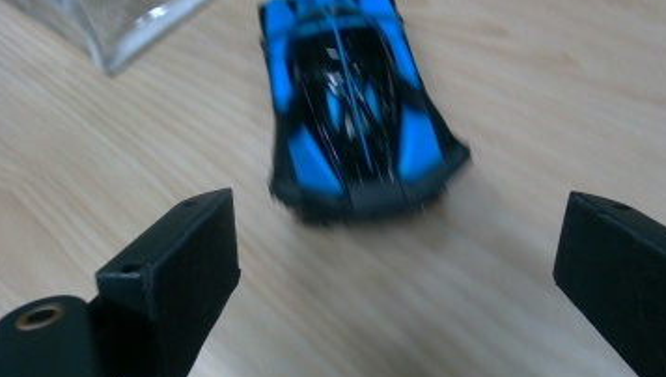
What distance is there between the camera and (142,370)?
6.6 cm

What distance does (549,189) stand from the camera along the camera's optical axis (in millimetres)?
159

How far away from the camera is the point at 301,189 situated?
5.50 inches

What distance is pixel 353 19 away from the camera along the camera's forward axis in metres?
0.178

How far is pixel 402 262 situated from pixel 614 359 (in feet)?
0.249

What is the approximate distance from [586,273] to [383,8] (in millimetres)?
151

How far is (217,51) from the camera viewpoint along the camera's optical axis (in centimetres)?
22.3

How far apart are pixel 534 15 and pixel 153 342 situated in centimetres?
23.5

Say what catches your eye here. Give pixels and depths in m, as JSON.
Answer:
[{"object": "bag", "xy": [150, 8], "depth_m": 0.249}]

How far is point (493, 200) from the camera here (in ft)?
0.524

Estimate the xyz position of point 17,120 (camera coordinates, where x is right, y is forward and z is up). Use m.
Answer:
(-0.156, 0.210, 0.034)

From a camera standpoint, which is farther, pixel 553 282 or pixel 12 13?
pixel 12 13

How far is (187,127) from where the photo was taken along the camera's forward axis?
19.6cm

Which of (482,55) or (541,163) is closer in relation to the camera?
(541,163)

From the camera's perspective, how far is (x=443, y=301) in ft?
0.463

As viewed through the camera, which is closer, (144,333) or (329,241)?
(144,333)

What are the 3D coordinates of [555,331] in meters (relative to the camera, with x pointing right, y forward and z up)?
(0.075, 0.132, -0.048)
